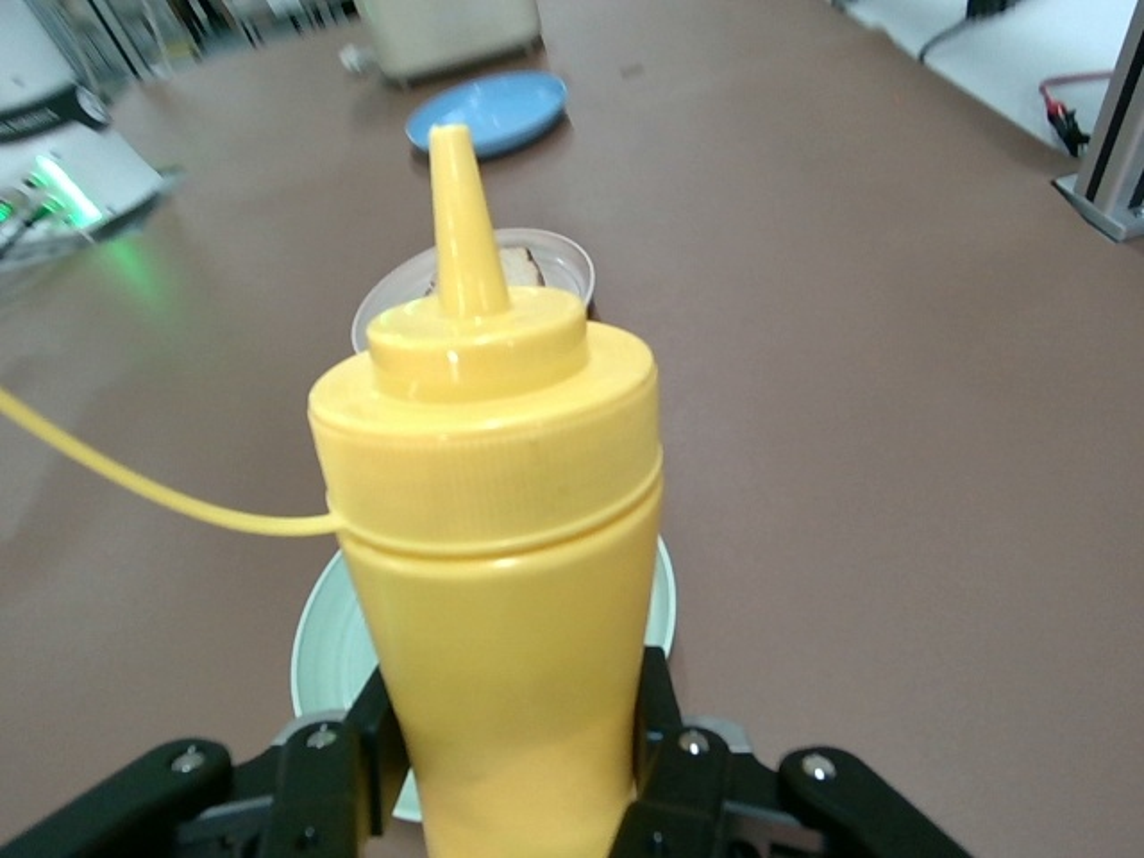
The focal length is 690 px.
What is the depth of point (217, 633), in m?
0.403
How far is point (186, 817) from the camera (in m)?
0.100
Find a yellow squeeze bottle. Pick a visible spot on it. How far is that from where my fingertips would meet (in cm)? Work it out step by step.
Where the fingertips would meet: pixel (530, 683), depth ≈ 16.4 cm
Yellow squeeze bottle: pixel (490, 454), depth ≈ 8.9 cm
Ahead = object depth − fingertip depth = 8.9 − 16.4 = -7.5 cm
Right of the fingertips ≈ 0.0 cm
Down from the fingertips ≈ -5.7 cm
Distance = √(ahead² + right² + down²) = √((-7.5)² + 0.0² + (-5.7)²) = 9.4 cm
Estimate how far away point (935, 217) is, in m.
0.538
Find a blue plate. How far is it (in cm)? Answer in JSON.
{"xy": [510, 108], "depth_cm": 85.2}
